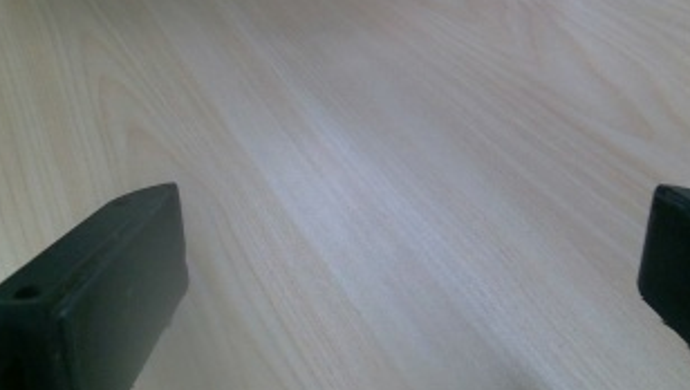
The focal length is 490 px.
I want to know how far the spot at (x=433, y=265) is from the spot at (x=131, y=43). (Unit: millimeters) Reply in plain English. The spot at (x=131, y=43) lies at a distance from the spot at (x=433, y=265) of about 196 mm.
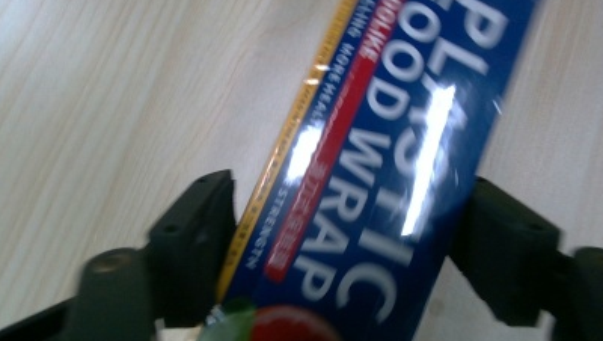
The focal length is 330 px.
I want to know how far the spot at (x=33, y=264) is from the spot at (x=442, y=184). (Unit: millimeters) Reply in plain English. The spot at (x=442, y=184) lies at a distance from the spot at (x=33, y=264) of about 156 mm.
